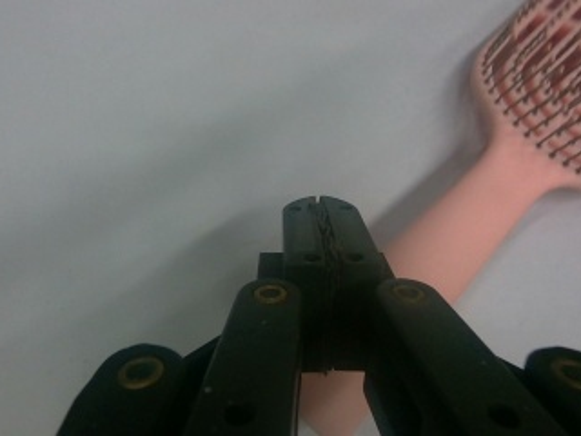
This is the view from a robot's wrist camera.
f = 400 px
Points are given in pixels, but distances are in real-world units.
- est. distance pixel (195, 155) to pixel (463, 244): 9 cm.
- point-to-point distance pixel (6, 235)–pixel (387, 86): 15 cm.
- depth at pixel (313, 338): 8 cm.
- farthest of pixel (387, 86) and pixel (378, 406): Pixel (387, 86).
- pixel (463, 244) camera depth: 10 cm.
